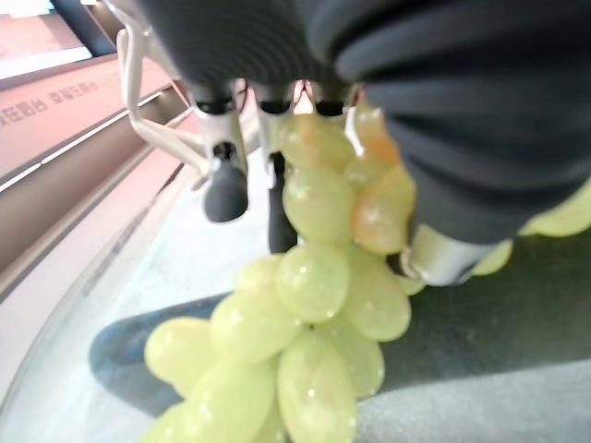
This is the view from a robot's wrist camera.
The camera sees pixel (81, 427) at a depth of 164 millimeters.
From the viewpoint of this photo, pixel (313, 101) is 101 millimeters away.
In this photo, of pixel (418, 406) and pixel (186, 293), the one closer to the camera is pixel (418, 406).
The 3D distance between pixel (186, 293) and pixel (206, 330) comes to 124 millimeters.
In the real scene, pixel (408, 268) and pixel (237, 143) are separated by 78 millimeters, point to point.
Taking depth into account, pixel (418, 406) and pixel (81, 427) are 191 millimeters apart.
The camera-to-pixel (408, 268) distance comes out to 83 millimeters.
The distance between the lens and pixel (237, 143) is 111 millimeters.
